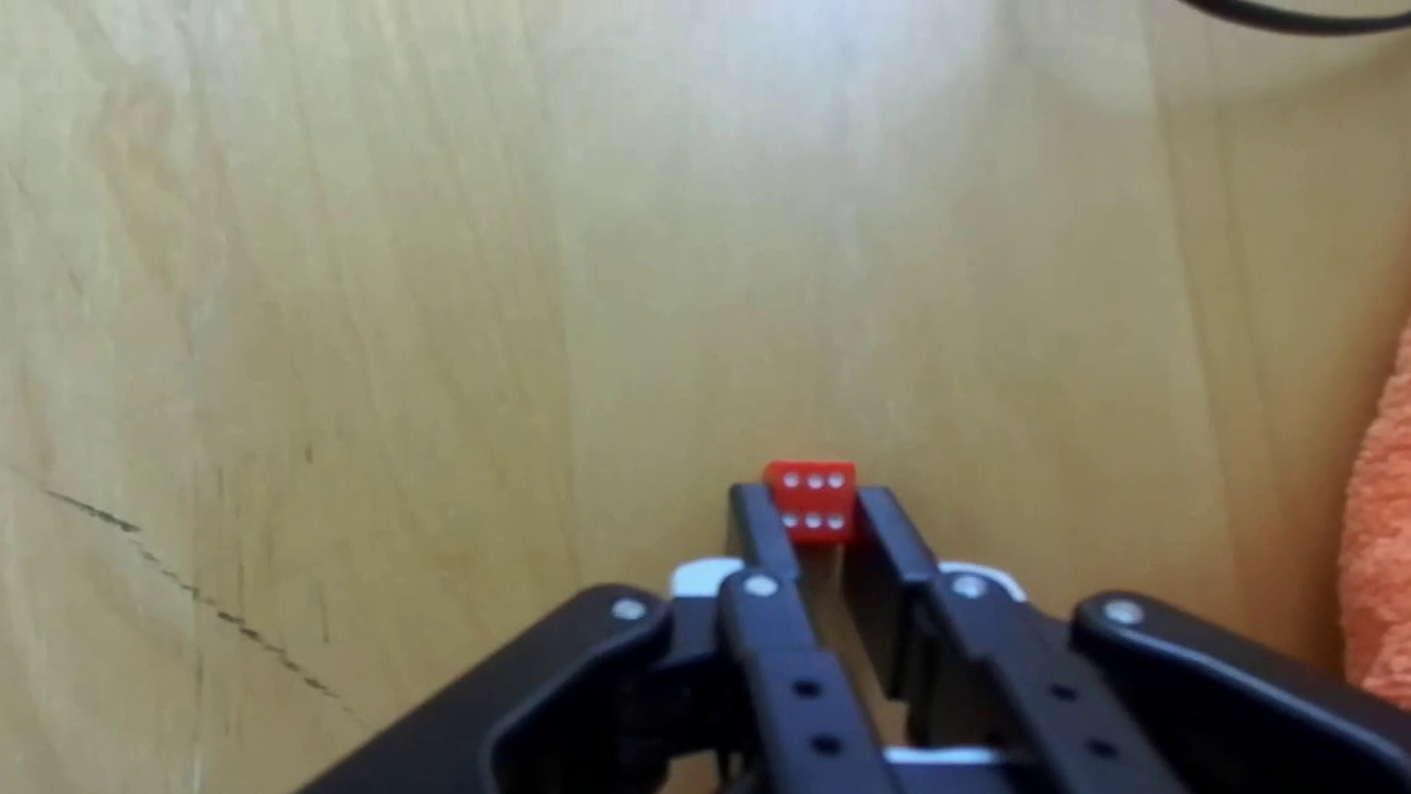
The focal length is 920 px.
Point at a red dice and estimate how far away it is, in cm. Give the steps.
Position in the image: (814, 502)
Edges: (809, 462), (809, 545)
Size in pixels = 545 - 462 = 83 px
Real size ≈ 1.6 cm
Depth = focal length · real size / size in pixels = 920 · 1.6 / 83 = 17.7 cm
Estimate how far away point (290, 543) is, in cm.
18.5
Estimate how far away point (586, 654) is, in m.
0.11
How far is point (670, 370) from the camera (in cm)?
18.5
